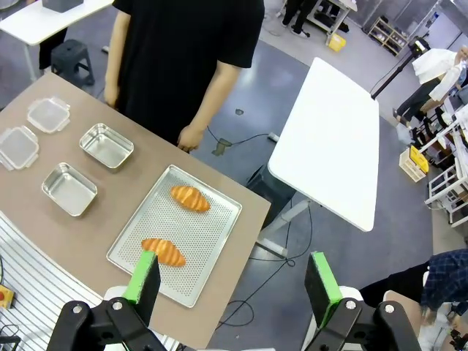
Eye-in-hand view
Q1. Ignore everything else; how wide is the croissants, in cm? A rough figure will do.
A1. 8 centimeters.

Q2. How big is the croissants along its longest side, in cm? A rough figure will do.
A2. 13 centimeters.

